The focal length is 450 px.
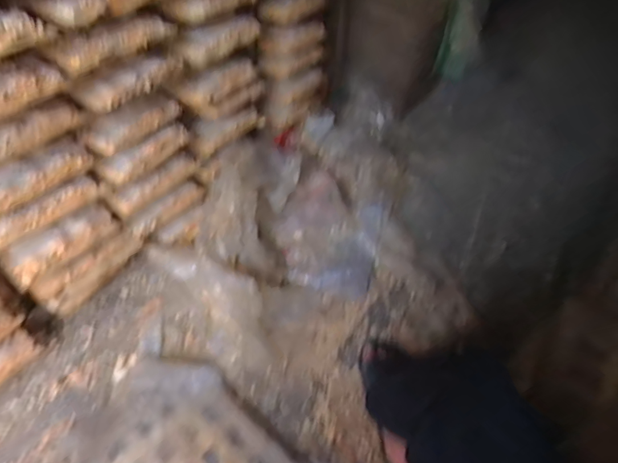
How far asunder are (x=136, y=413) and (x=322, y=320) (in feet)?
1.469

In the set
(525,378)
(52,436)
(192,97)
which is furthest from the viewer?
(192,97)

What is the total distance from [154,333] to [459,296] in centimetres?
75.2

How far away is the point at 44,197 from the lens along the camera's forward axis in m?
0.796

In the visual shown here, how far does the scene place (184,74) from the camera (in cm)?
94.1

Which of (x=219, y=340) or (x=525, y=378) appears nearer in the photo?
(x=525, y=378)

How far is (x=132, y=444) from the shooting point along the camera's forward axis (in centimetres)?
82.9

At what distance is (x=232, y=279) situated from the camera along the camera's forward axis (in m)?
0.975

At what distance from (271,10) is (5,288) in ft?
2.895

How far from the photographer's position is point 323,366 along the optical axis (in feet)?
3.281

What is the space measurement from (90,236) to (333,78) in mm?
1079

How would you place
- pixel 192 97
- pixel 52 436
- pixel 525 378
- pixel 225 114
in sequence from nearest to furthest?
pixel 525 378, pixel 52 436, pixel 192 97, pixel 225 114

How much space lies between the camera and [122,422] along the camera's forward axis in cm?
85.8

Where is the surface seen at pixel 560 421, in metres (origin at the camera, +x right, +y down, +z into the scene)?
(0.392, 0.298, 0.722)

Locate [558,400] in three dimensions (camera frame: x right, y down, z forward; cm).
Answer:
(39.3, 26.7, 72.8)

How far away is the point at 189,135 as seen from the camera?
3.416 ft

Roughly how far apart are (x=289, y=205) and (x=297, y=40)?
17.76 inches

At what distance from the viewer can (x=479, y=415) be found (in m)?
0.778

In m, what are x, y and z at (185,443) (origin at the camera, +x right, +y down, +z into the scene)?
(-0.237, 0.406, 0.840)

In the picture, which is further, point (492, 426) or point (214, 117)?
point (214, 117)

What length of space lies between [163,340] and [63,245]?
0.307m

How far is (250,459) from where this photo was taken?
836 millimetres

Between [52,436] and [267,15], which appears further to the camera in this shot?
[267,15]
